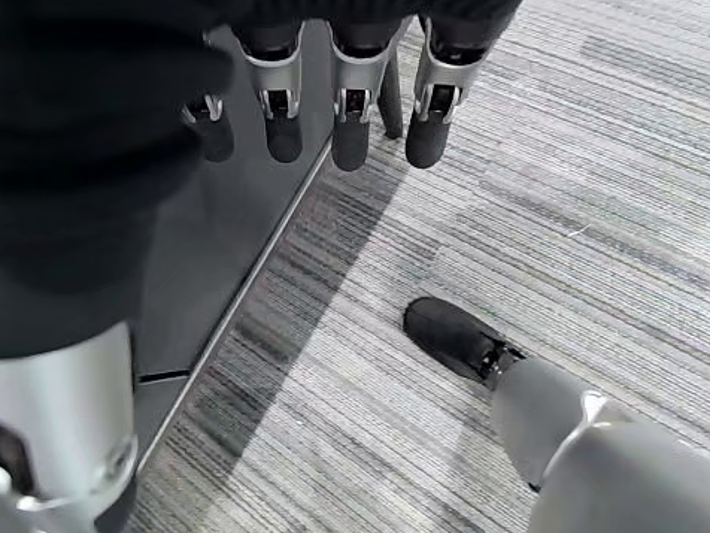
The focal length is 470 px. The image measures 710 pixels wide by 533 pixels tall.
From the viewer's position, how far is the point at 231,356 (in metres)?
0.585

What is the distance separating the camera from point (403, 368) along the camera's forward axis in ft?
1.801

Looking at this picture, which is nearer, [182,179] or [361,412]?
[182,179]

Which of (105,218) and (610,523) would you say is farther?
(610,523)

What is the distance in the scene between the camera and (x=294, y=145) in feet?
0.612

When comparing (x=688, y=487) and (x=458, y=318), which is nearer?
(x=688, y=487)

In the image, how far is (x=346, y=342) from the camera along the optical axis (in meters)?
0.565

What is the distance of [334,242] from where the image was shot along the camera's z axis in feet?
1.944

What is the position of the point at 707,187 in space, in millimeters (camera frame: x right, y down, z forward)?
(379, -86, 542)

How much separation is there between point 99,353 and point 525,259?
0.533 m

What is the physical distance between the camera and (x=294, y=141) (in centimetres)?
18.4

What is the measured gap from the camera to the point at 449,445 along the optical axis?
52.6cm

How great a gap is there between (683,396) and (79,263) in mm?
599

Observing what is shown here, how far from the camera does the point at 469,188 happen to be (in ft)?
1.887

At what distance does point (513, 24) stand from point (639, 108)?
18.0 centimetres

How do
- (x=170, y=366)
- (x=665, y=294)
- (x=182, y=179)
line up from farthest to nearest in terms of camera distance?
(x=665, y=294), (x=170, y=366), (x=182, y=179)

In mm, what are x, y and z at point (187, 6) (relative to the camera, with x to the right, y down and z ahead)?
(-20, -31, 55)

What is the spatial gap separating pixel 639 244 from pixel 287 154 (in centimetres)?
48.3

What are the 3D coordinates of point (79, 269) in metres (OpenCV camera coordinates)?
(-0.037, 0.000, 0.061)

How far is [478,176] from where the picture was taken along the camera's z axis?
576 millimetres

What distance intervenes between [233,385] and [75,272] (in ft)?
1.808

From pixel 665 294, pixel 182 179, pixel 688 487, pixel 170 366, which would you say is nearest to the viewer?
pixel 182 179

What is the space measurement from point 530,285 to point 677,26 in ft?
1.162
